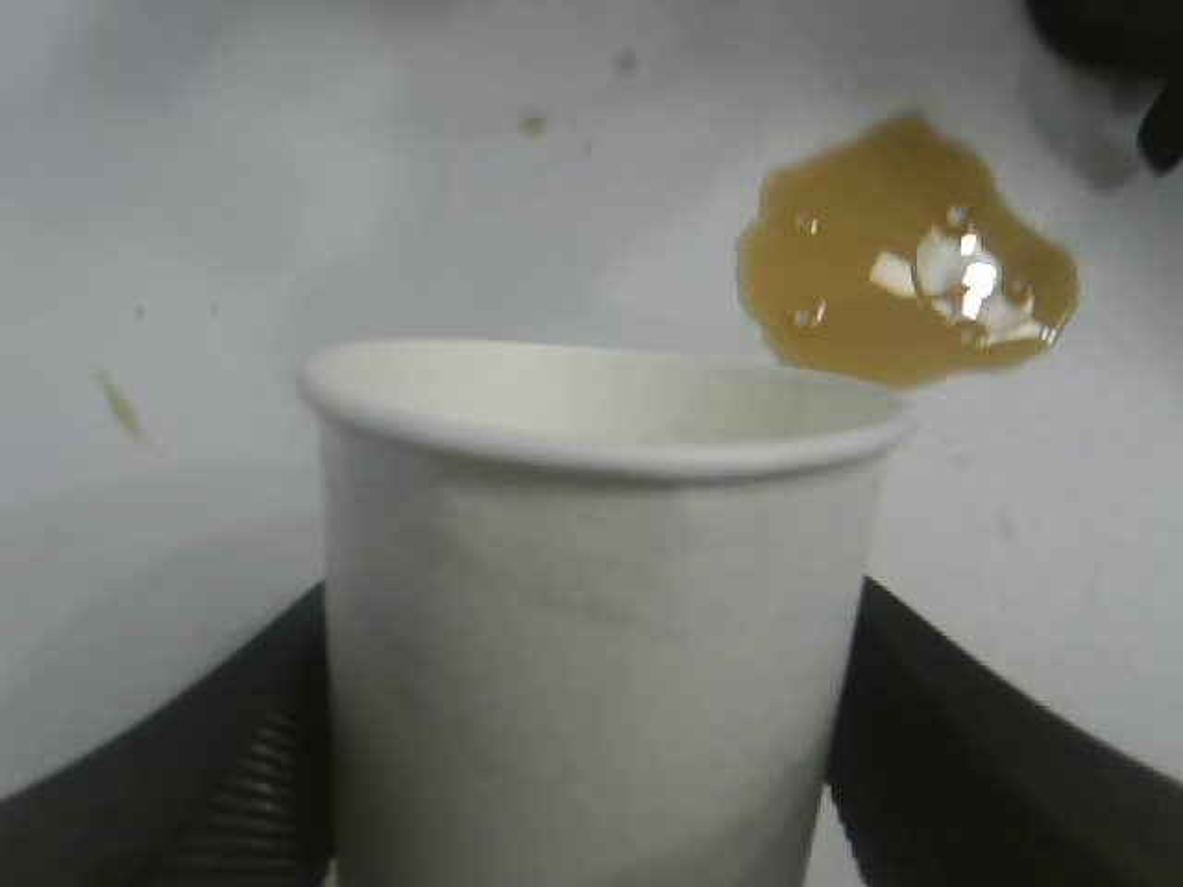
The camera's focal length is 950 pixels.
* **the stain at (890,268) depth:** 19.6 centimeters
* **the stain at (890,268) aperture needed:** 5.9 centimeters
